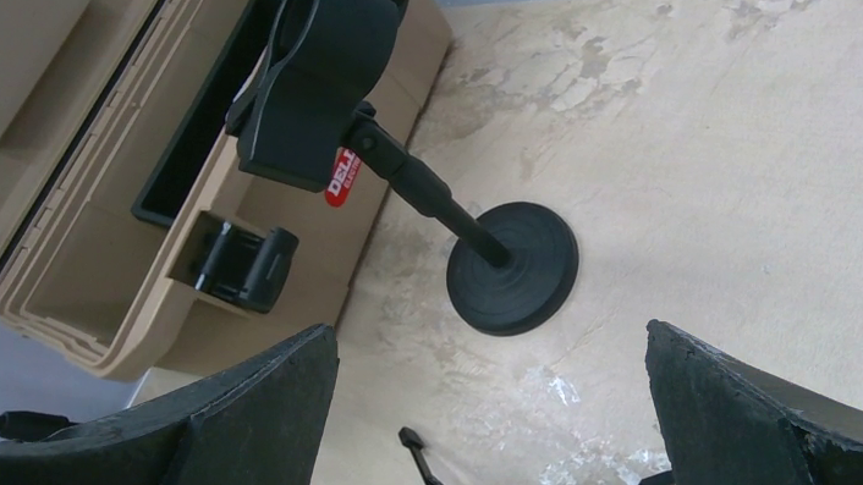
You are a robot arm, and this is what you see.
Tell me which way, left or right, the TCP should go for the stand at (514, 263).
Options: right | left

right

Along the approach vector, what's the offset from the TCP to the stand at (514, 263)?
Options: 8 inches | 13 inches | 4 inches

8 inches

